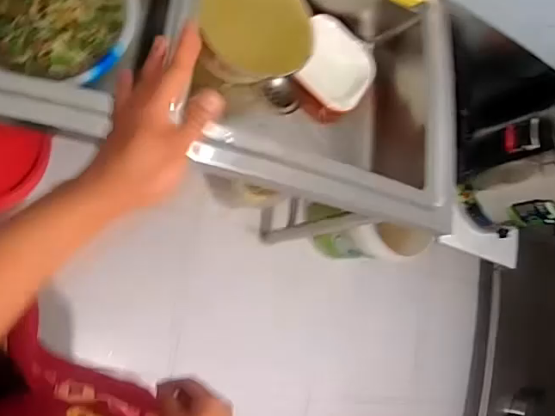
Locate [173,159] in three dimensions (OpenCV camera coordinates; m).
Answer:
(-0.079, -0.038, 0.399)

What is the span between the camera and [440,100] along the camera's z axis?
1.062 meters

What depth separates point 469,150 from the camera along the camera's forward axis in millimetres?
1671

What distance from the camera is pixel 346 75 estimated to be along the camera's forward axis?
1203 millimetres

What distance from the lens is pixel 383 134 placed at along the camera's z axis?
1163 mm

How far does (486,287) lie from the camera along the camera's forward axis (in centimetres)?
209.8

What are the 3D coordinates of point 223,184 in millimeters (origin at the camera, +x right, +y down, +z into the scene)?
(-167, -73, 1651)

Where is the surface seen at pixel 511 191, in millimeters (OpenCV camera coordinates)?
(773, -62, 1605)

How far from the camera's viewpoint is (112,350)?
1405 millimetres

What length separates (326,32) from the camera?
3.896ft

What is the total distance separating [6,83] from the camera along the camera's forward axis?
69.1cm

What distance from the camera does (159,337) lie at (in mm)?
1450
